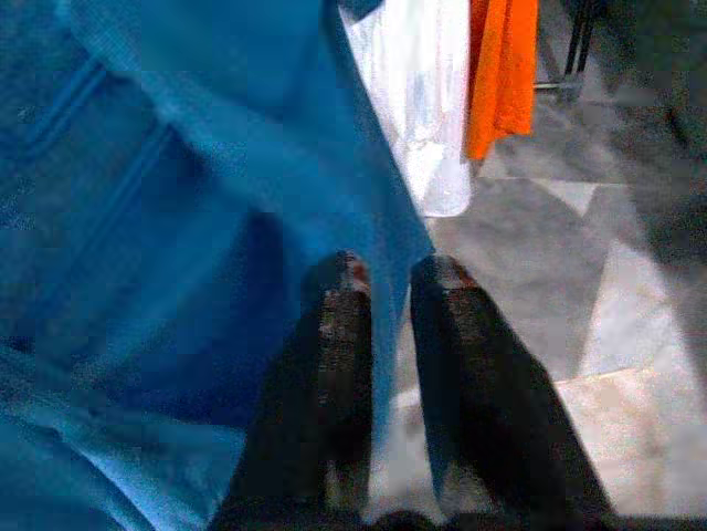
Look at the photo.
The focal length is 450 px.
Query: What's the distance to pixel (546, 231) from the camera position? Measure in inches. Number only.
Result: 35.7
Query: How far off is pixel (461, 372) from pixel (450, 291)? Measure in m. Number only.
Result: 0.015
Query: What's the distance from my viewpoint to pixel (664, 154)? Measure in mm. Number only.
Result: 978
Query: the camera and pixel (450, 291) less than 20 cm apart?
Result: Yep.
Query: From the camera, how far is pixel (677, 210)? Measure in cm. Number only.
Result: 89.7
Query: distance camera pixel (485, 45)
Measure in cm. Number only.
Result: 59.7
